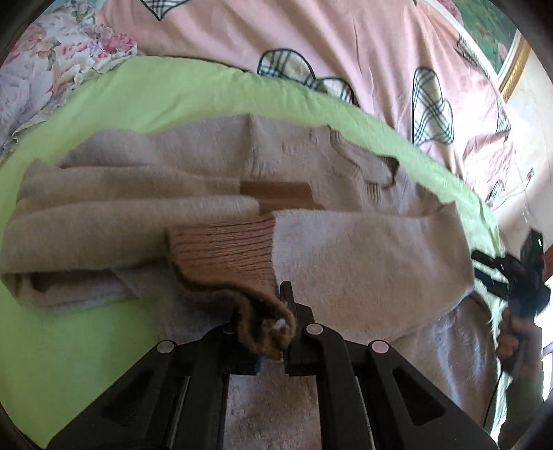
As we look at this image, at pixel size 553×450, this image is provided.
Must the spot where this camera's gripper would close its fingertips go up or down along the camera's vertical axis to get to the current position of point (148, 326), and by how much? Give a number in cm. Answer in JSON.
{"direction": "down", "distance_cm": 2.1}

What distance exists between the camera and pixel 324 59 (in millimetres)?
289

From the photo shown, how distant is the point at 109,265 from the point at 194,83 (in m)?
0.28

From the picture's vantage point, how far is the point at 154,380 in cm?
4.9

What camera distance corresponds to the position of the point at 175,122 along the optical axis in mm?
196

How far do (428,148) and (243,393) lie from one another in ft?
1.92

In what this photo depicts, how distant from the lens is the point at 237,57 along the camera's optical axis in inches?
11.63

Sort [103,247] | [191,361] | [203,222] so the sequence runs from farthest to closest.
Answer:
[203,222] → [103,247] → [191,361]

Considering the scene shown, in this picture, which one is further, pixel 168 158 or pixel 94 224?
pixel 168 158

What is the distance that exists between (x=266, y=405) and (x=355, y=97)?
477mm

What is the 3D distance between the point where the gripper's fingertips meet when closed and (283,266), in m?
0.02

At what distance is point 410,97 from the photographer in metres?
0.31

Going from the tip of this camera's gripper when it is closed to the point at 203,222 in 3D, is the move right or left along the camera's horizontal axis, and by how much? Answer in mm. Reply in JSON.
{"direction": "left", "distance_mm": 40}

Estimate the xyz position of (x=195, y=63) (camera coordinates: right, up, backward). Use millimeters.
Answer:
(-133, 290, -265)

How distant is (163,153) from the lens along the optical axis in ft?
0.53

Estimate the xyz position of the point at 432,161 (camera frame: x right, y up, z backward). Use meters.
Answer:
(0.405, 0.183, -0.412)

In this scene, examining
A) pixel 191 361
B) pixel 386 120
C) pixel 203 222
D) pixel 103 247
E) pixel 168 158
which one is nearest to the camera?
pixel 191 361

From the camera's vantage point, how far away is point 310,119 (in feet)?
0.96

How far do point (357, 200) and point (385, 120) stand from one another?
30.1 centimetres

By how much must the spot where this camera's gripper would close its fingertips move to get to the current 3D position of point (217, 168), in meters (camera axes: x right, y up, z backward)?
(-0.046, 0.089, -0.039)

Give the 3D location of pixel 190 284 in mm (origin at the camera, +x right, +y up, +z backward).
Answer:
(-40, -25, -97)

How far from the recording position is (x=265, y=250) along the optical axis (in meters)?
0.13

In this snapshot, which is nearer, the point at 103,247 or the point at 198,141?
the point at 103,247

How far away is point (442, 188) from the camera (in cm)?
39.1

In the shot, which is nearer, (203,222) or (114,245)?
(114,245)

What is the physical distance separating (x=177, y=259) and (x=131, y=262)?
0.03 metres

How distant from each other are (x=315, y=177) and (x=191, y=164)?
0.401 feet
